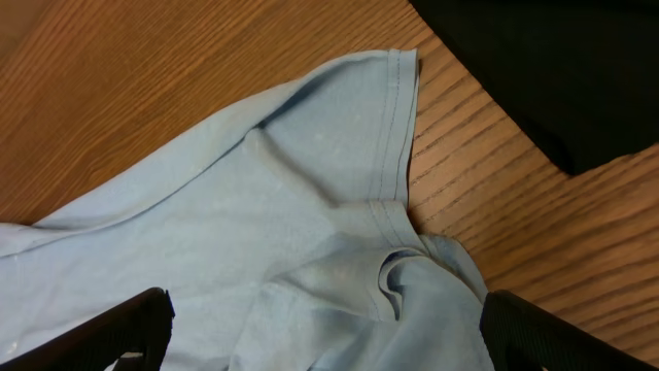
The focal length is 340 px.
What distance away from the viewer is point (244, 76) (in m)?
0.229

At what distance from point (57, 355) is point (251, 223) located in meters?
0.163

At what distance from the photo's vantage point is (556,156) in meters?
0.162

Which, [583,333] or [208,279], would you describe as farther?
[208,279]

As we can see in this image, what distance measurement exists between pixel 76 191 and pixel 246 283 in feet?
0.596

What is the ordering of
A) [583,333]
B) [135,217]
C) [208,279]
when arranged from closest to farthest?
[583,333] < [208,279] < [135,217]

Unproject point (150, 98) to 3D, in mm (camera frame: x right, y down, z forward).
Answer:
(-137, -67, 258)

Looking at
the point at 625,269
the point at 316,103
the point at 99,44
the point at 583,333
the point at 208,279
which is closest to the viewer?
the point at 583,333

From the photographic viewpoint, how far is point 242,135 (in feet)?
0.714

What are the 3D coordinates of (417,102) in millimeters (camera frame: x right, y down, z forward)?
(51, -46, 189)

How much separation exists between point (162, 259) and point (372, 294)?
160 mm

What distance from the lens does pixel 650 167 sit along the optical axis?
15.1 centimetres

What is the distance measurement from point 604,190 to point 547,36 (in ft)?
0.262

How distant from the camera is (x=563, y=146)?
16.0 centimetres

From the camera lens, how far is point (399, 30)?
0.639ft

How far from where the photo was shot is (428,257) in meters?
0.166

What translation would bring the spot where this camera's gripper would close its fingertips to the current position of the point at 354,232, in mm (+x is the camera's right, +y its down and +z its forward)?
(16, -9, 88)

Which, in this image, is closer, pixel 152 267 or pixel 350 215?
pixel 350 215

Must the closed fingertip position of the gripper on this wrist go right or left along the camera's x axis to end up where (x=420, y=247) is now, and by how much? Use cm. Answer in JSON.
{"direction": "right", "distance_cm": 4.7}

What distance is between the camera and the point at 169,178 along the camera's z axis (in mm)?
242

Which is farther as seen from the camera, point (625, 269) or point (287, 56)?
point (287, 56)

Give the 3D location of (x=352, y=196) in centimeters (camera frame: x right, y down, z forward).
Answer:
(1.5, 0.7, 19.8)

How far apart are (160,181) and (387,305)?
182 mm

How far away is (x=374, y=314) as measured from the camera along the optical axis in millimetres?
183

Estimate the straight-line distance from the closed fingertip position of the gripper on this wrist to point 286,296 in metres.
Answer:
0.120

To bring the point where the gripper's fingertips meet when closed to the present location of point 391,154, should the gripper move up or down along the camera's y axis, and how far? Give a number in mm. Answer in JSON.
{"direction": "up", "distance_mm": 52}

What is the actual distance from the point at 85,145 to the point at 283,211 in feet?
0.643
